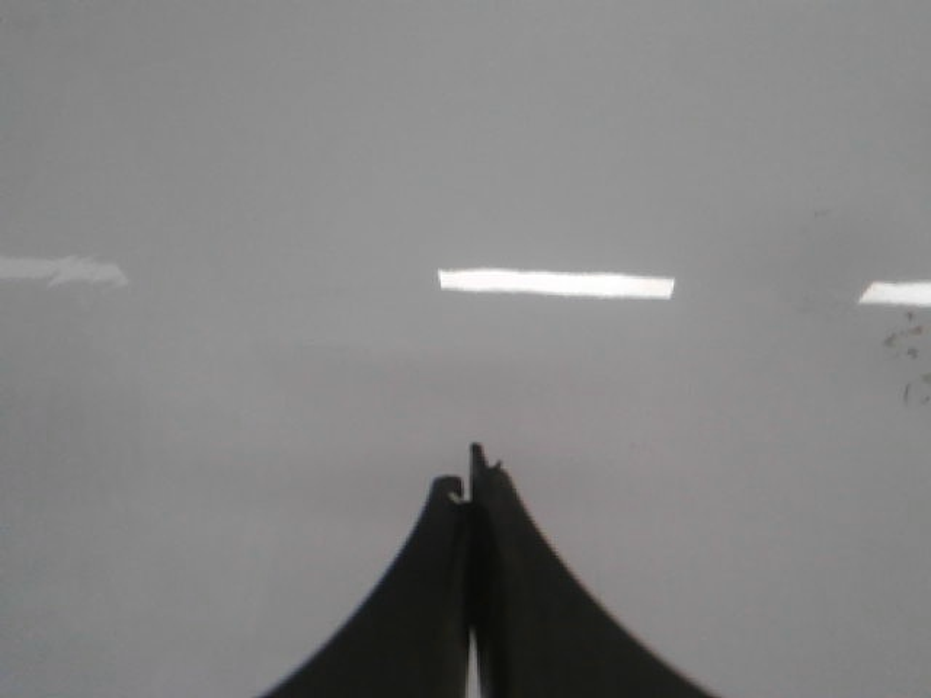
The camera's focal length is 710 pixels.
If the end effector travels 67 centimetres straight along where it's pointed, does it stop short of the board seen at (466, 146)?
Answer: No.
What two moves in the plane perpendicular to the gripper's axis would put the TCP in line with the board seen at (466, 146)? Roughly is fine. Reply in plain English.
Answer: Approximately 0 centimetres to the left and 2 centimetres up.
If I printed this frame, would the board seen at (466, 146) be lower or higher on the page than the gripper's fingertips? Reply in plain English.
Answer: The board seen at (466, 146) is higher in the frame.
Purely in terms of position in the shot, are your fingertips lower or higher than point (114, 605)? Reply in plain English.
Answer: The fingertips are higher in the shot.
